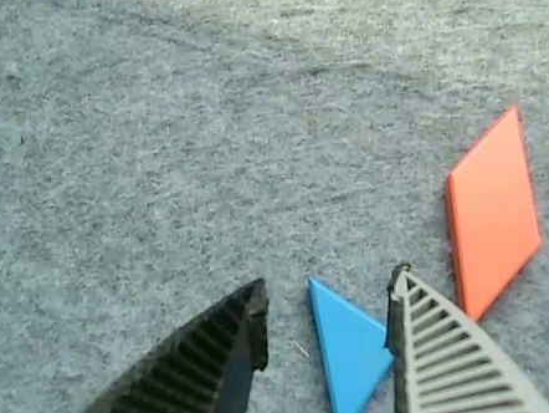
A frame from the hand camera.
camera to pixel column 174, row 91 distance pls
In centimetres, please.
20.4 centimetres
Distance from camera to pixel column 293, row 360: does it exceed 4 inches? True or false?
true
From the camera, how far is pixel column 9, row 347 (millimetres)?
180 millimetres
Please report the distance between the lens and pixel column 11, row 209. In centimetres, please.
19.5 centimetres
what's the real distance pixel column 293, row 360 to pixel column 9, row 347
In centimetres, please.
8.9 centimetres
